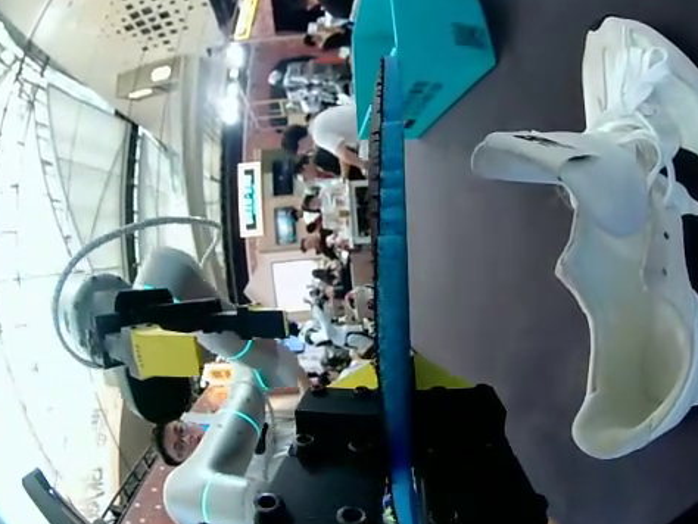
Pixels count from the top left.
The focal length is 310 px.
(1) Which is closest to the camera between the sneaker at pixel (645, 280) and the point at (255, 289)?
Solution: The sneaker at pixel (645, 280), it seems.
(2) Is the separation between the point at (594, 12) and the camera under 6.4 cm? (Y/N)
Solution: N
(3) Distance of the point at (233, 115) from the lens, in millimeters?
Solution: Approximately 5745 mm.
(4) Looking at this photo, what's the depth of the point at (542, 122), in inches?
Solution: Roughly 10.3 in.
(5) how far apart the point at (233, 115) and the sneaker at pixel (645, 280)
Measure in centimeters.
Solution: About 695.5 cm apart.
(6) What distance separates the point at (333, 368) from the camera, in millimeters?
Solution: Close to 3873 mm.
